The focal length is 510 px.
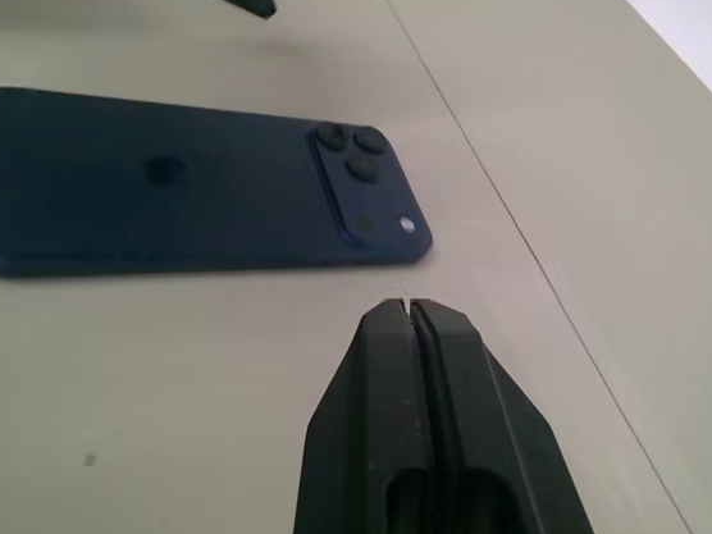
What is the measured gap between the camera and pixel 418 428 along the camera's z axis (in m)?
0.061

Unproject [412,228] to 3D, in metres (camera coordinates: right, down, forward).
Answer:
(0.027, -0.018, 0.240)

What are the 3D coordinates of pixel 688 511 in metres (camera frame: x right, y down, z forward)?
(0.152, 0.112, 0.223)

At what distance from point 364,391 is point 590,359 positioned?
0.226m

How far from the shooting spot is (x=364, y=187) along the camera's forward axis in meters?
0.242

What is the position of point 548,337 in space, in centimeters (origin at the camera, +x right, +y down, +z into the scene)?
(9.7, 3.5, 25.2)

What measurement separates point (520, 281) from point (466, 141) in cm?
10.0

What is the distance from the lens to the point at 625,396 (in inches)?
9.78

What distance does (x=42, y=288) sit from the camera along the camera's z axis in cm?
17.2

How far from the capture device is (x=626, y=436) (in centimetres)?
23.6

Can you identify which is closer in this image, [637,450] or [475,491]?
[475,491]

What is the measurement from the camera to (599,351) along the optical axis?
259 millimetres

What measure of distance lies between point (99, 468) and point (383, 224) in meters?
0.147

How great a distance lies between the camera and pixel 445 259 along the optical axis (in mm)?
251

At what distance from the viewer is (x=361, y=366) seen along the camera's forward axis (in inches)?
2.80

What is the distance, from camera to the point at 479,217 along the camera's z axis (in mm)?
280

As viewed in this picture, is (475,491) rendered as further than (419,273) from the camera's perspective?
No

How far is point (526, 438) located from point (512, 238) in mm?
231

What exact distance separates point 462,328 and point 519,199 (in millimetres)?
243

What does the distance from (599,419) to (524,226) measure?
11.2 centimetres

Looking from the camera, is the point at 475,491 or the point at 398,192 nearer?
the point at 475,491
